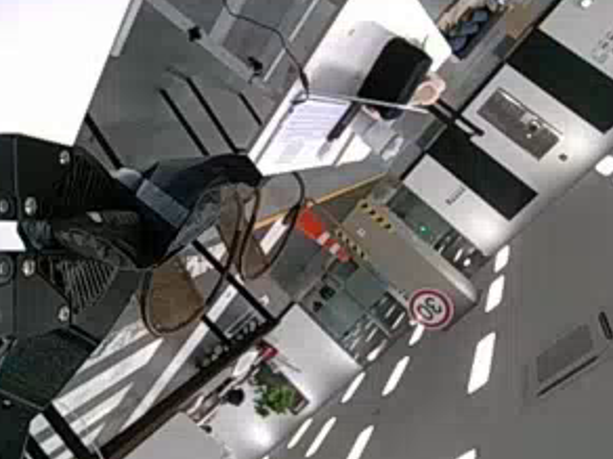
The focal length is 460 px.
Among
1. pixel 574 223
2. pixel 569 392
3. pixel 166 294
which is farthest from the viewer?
pixel 574 223

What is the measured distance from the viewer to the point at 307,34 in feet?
7.923

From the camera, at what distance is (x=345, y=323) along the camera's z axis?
1001.4cm

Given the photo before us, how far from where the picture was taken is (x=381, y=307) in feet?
31.890

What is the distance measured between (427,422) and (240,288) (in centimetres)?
379.9

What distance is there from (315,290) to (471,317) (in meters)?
3.763

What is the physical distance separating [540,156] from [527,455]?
7190mm

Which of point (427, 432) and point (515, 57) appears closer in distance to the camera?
point (427, 432)

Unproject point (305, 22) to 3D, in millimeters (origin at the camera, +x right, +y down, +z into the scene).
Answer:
(-10, -1049, 2310)

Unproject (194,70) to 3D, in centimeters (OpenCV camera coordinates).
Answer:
(-48.3, -68.5, 191.6)

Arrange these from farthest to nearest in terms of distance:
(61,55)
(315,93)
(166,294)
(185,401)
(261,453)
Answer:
(261,453) → (166,294) → (185,401) → (315,93) → (61,55)

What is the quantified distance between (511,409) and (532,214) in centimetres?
625.4

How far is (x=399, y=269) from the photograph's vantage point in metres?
8.141

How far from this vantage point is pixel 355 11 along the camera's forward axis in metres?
1.032

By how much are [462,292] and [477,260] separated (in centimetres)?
224.2

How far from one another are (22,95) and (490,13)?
554.1cm

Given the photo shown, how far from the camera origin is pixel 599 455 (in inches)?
106.08

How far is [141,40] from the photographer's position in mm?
1570

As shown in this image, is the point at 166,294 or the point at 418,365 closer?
the point at 166,294

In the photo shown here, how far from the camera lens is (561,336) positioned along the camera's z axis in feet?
14.106

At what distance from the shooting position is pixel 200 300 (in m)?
1.805

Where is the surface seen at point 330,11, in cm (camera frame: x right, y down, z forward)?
(12.2, -115.9, 244.1)
